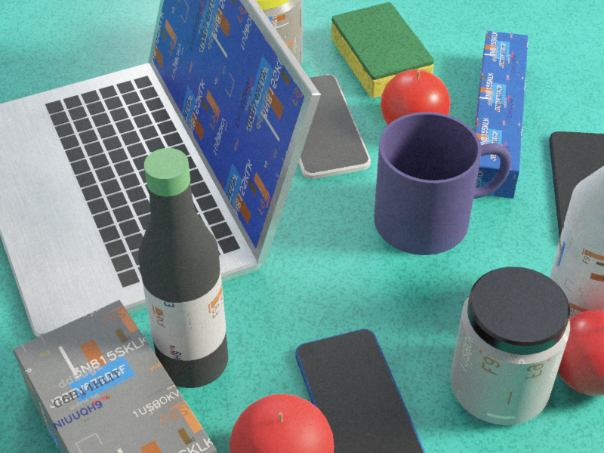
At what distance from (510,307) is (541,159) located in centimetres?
30.3

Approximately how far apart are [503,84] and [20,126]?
0.490 meters

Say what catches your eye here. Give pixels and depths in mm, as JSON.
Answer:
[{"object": "sponge", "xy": [378, 45], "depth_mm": 1121}, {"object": "bottle", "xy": [181, 277], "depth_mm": 768}]

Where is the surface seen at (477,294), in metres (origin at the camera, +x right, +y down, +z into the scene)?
(0.132, 0.051, 0.797)

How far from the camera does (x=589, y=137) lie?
1.060 metres

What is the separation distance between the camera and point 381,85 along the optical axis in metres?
1.101

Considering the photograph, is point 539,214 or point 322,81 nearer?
point 539,214

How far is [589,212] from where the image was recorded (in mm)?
810

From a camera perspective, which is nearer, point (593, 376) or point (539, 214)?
point (593, 376)

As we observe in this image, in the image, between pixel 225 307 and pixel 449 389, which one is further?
pixel 225 307

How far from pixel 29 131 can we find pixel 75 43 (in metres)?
0.158

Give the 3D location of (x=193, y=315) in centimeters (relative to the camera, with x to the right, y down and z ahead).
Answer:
(-8.2, 6.7, 80.1)

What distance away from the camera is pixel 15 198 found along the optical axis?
99.9cm

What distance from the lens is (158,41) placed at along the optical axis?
3.605 feet

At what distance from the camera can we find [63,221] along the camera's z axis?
38.59 inches

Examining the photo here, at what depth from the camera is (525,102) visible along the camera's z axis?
43.60 inches

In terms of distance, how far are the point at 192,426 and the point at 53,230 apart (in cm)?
28.2

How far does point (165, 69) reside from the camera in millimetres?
1090
